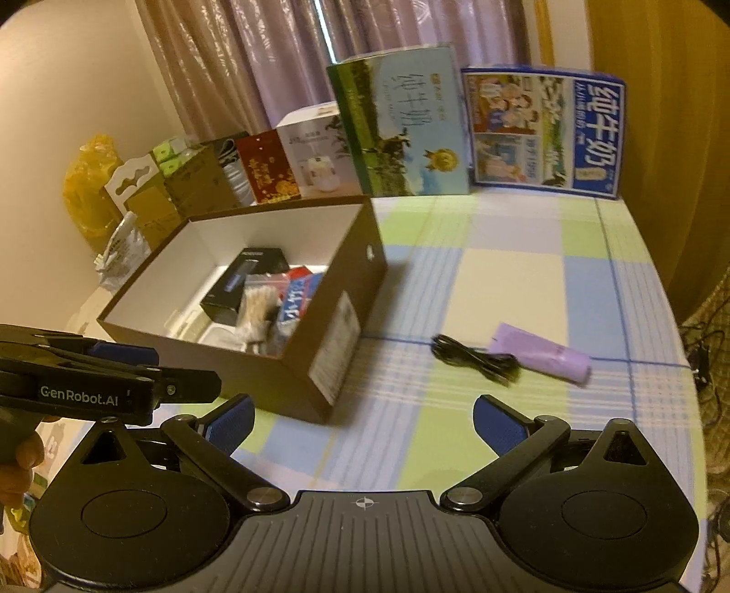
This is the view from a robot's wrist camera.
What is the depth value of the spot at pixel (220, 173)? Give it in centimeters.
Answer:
Depth: 134.0 centimeters.
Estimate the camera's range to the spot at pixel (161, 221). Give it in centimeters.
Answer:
Depth: 110.8 centimeters.
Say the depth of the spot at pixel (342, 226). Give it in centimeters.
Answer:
Roughly 44.0 centimeters.
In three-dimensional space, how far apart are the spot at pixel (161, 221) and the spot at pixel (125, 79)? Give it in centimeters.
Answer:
My estimate is 107.1 centimeters.
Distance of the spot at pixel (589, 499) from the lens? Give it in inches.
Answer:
I'd say 1.9 inches.
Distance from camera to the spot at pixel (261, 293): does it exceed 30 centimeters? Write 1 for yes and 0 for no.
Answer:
1
